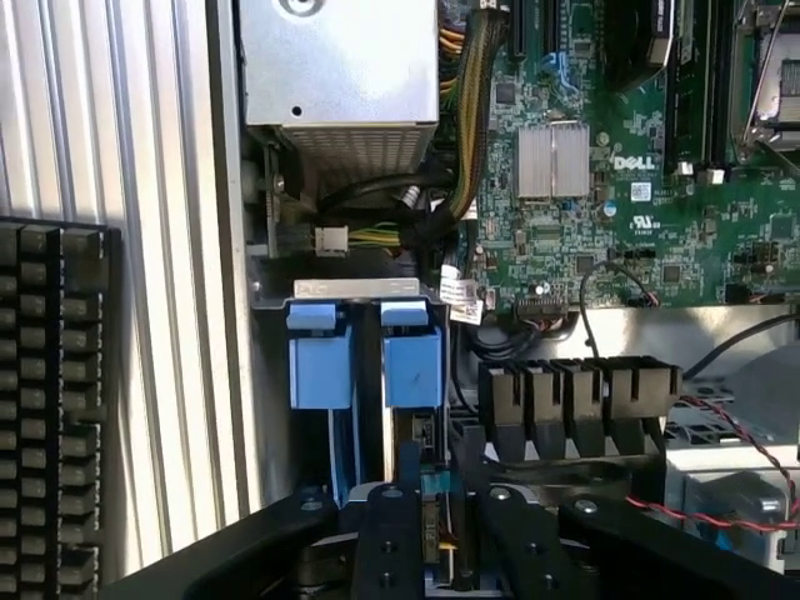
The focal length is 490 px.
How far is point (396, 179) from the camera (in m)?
0.226
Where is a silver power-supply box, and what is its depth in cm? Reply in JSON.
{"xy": [343, 71], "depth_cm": 15.7}
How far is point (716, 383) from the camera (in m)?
0.342
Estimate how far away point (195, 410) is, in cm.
34.6
